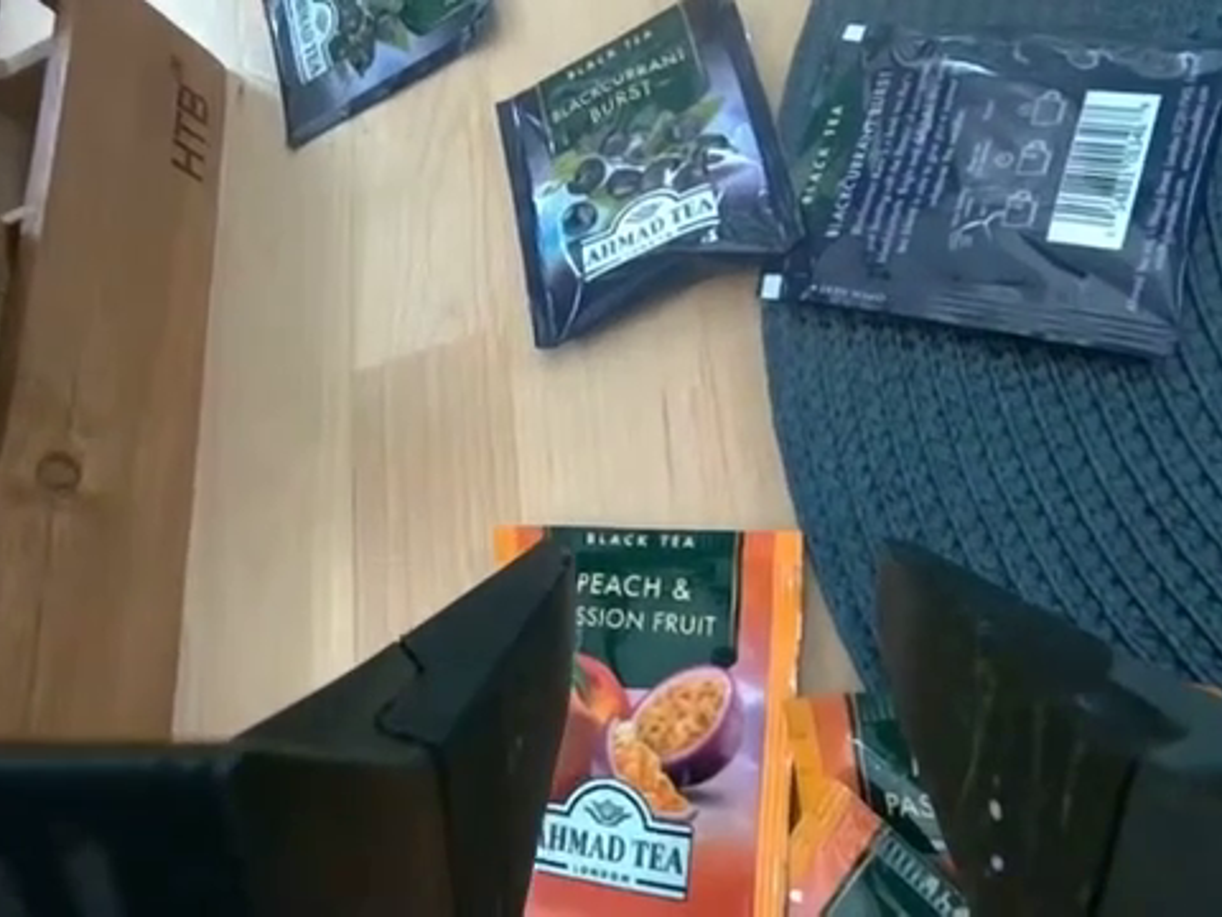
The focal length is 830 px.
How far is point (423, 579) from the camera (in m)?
0.185
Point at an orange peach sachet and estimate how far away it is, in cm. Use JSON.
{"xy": [645, 727], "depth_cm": 15.3}
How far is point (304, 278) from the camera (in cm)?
22.9
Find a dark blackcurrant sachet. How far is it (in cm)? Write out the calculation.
Location: (637, 187)
Edge pixels: (518, 214), (766, 112)
Span in the image = √((766 - 518)² + (214 - 112)²) = 268 px
Physical span ≈ 6.2 cm
Distance from the camera = focal length × physical span / span in the image = 830 × 6.2 / 268 = 19.2 cm
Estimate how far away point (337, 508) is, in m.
0.201
